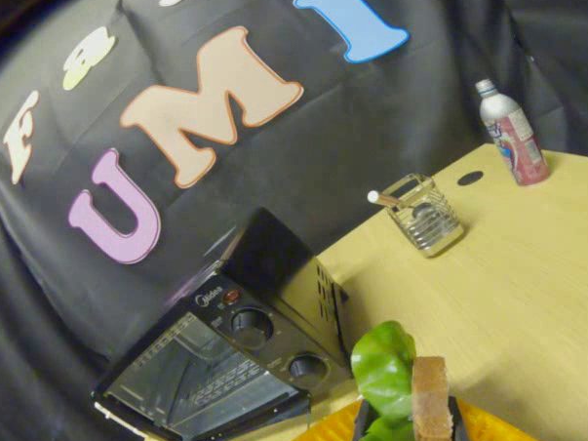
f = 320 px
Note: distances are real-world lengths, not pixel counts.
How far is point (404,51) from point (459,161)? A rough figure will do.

About 346 mm.

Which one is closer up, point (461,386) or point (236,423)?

Point (461,386).

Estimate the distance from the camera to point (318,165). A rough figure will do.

About 733 mm.

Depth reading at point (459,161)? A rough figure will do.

About 681 mm.

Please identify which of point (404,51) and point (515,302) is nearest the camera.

Point (515,302).

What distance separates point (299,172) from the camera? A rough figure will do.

About 741 mm.

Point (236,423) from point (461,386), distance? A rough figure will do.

About 270 mm.

